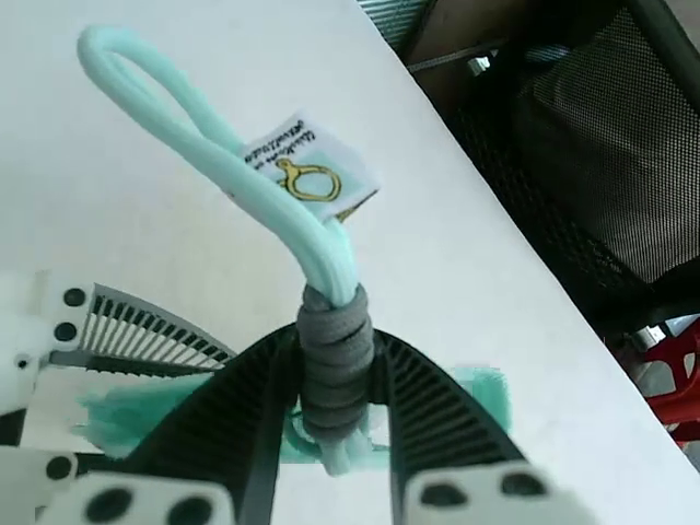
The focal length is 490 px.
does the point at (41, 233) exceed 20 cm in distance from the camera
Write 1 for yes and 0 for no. 1
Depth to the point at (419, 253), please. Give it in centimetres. roughly 45.8 cm
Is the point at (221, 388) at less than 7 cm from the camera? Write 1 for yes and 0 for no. 0
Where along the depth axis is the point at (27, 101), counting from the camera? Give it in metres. roughly 0.366 m
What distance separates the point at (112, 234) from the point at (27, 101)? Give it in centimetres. roughly 12.3 cm
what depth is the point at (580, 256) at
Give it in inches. roughly 27.0 in
